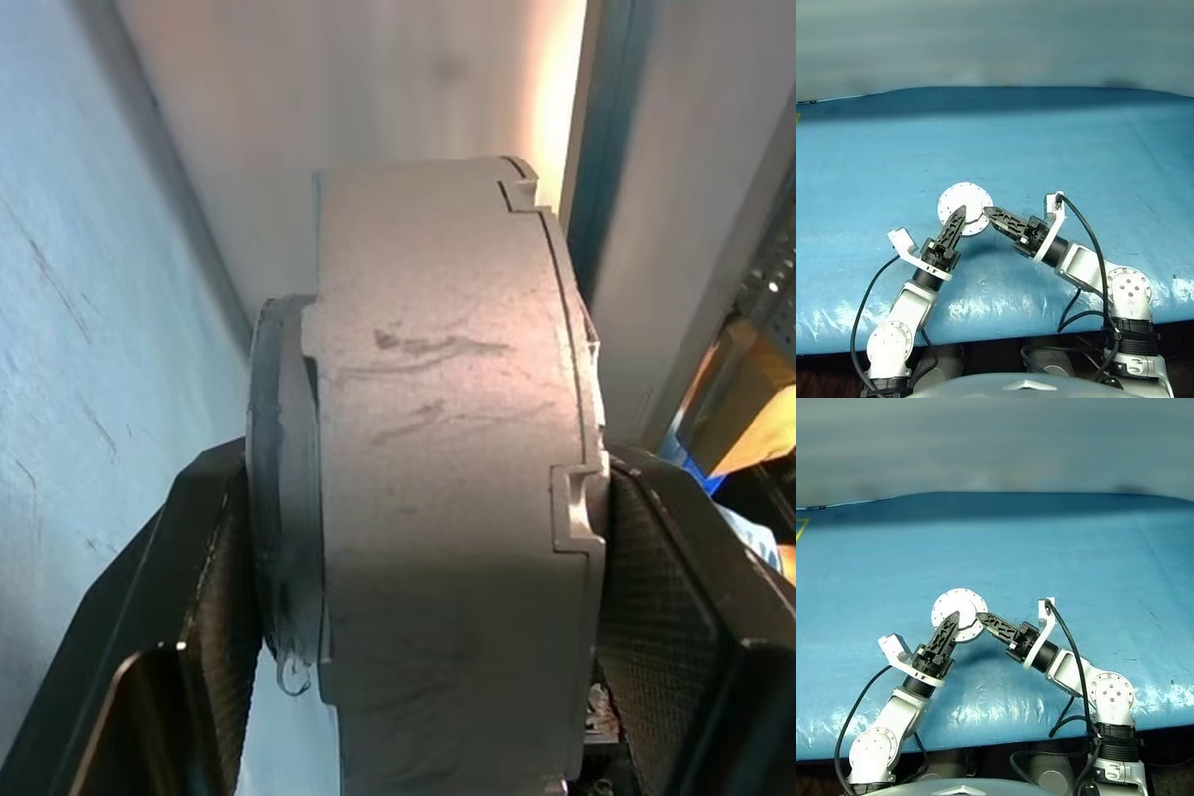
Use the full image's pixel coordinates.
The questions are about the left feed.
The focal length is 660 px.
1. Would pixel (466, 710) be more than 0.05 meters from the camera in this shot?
Yes.
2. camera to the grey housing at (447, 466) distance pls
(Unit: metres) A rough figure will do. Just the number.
0.07
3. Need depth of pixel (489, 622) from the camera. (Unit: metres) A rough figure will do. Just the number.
0.08
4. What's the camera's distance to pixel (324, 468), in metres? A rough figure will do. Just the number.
0.07
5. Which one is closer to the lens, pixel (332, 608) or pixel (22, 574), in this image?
pixel (332, 608)
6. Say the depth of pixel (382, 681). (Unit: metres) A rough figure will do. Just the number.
0.08
